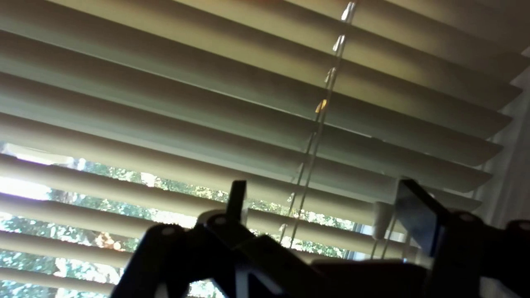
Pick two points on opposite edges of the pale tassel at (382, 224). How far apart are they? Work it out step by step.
Physical size: about 2.6 cm
Endpoints: (381, 239), (384, 202)
Size in pixels = sqrt((384 - 381)^2 + (239 - 202)^2) = 37 px
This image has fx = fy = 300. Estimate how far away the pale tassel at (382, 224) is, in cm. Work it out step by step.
Distance from the camera = focal length * physical size / size in pixels = 300 * 2.6 / 37 = 21.1 cm
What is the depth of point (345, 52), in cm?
18.5
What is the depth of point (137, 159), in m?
0.170
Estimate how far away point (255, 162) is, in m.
0.182
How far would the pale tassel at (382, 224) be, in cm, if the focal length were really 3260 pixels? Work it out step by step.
Distance from the camera = focal length * physical size / size in pixels = 3260 * 2.6 / 37 = 229.1 cm
